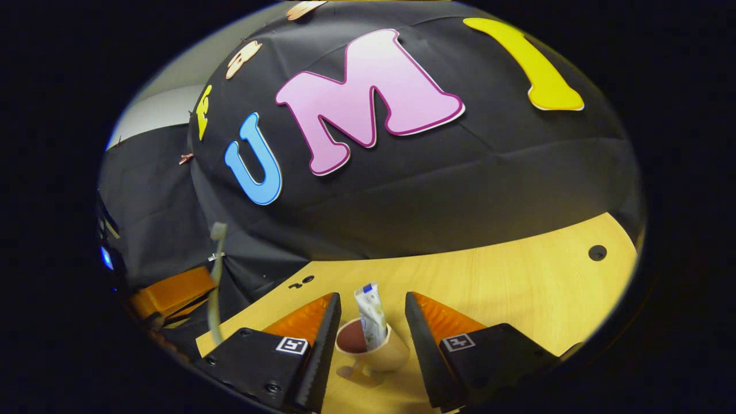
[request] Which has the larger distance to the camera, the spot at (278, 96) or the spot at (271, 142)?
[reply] The spot at (271, 142).
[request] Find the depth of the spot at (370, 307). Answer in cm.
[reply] Approximately 18.6 centimeters.
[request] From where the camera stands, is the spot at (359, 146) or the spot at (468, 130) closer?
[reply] The spot at (468, 130).
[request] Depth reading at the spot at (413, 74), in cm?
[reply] Approximately 22.8 centimeters.
